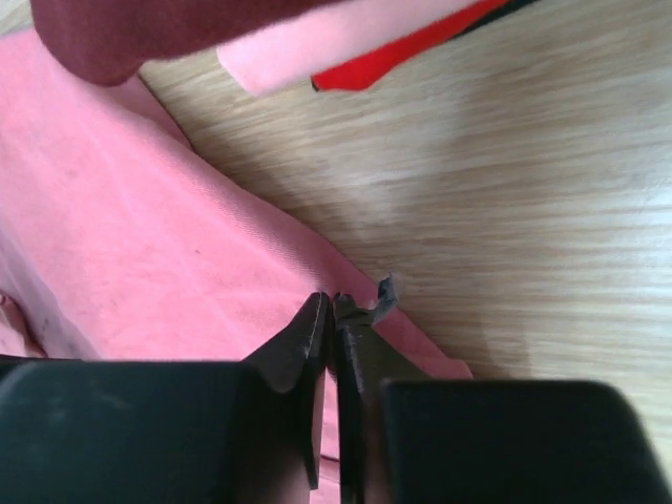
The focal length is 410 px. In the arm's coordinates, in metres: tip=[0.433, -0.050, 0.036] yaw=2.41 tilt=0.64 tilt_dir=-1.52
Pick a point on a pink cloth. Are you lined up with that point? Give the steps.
Pink cloth: pixel (269, 58)
Where the gripper would land if lowered vertically: (339, 291)
Gap right in the image ≈ 0.001 m
Gap up in the image ≈ 0.079 m
Image right, in the arm's axes = (cos(yaw), sin(yaw)) = (cos(2.41), sin(2.41)) = (-0.744, 0.668)
Image up, in the arm's axes = (-sin(yaw), cos(yaw)) = (-0.668, -0.744)
Move = gap right · image right + gap up · image up = 0.001 · (-0.744, 0.668) + 0.079 · (-0.668, -0.744) = (-0.054, -0.058) m
New position = tip + move = (0.433, -0.050) + (-0.054, -0.058) = (0.379, -0.108) m
Distance to move = √((-0.054)² + (-0.058)²) = 0.079 m
Lined up (within 0.02 m)? 0.079 ≥ 0.02, so no
